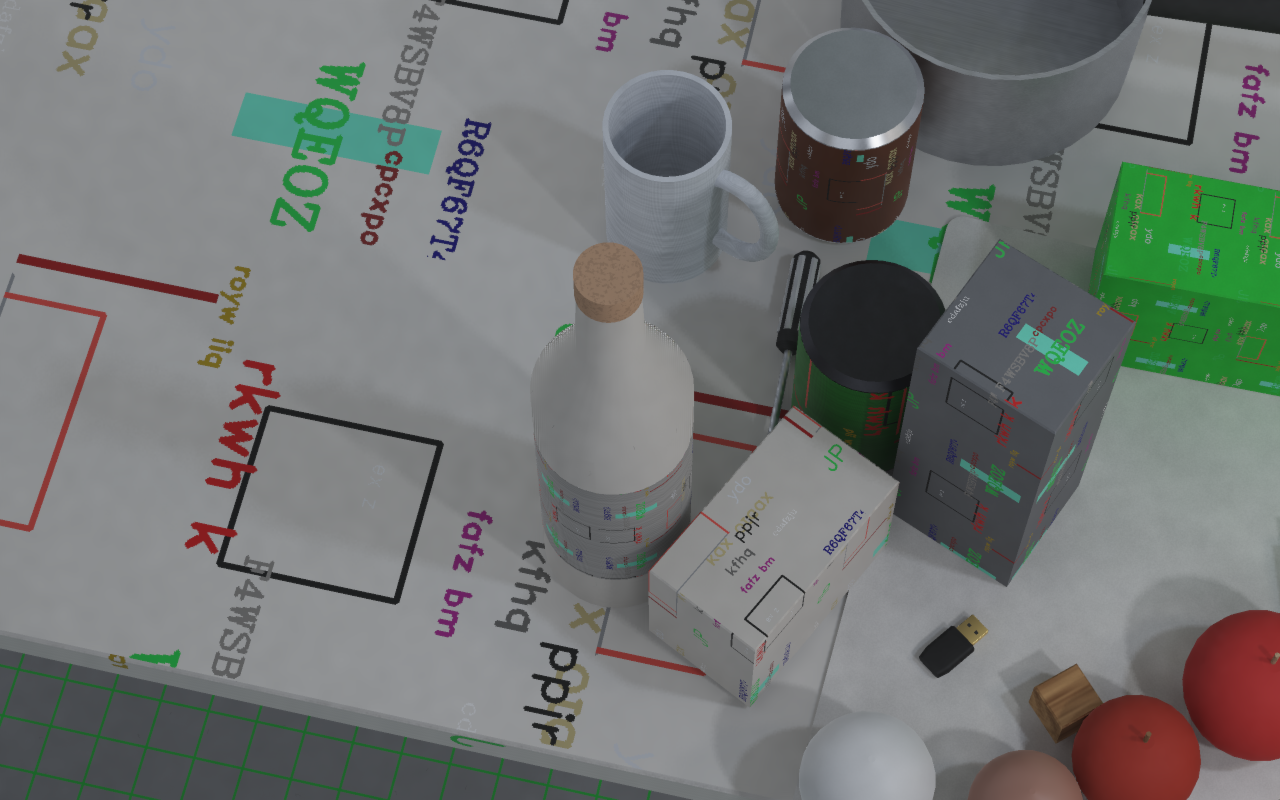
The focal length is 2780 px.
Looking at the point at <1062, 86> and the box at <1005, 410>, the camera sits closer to the box at <1005, 410>.
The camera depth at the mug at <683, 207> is 144 cm.
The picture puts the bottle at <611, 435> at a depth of 126 cm.
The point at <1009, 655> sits 142 cm from the camera.
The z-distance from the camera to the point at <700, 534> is 136 cm.
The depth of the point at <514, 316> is 151 cm.
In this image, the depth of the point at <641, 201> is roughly 144 cm.
